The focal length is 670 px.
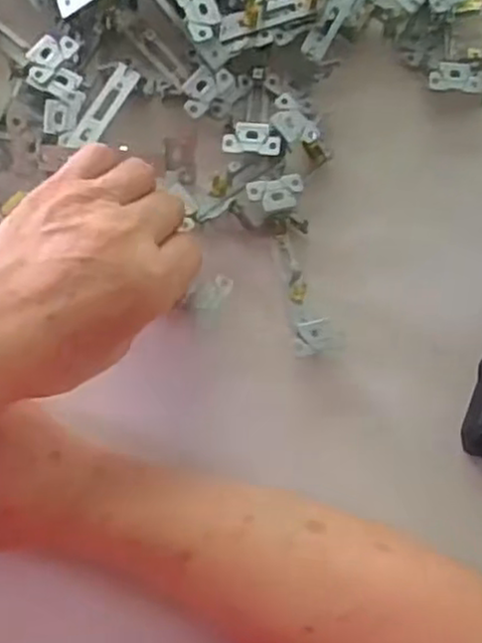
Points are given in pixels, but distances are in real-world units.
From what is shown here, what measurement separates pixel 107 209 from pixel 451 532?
265mm

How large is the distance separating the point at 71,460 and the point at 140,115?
0.706ft

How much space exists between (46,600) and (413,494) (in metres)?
0.22

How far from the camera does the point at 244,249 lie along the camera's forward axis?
0.42 meters

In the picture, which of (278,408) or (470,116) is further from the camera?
(470,116)

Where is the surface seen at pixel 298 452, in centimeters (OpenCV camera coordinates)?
(3.5, 8.0, 39.6)

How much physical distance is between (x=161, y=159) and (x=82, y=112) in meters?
0.05

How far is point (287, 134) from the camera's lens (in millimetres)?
418

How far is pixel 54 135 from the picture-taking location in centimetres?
40.4

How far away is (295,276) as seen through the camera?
1.332 feet

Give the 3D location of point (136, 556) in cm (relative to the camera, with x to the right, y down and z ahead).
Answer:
(-5.1, 11.6, 31.9)

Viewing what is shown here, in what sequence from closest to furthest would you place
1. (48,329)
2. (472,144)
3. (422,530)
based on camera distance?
(48,329), (422,530), (472,144)

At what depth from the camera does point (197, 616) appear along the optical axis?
32.2 centimetres

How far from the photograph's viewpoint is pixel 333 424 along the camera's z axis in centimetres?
40.7

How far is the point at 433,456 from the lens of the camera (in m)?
0.40

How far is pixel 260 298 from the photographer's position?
15.92 inches

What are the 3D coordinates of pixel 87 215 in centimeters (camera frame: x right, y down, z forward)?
(-6.7, -4.4, 31.2)

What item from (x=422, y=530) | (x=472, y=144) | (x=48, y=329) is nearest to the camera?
(x=48, y=329)

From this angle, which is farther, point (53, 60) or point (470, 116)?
point (470, 116)

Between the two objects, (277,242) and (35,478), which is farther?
(277,242)

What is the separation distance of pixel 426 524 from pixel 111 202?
25.4 centimetres

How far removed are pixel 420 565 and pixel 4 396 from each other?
20.8 cm

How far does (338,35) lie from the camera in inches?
17.94
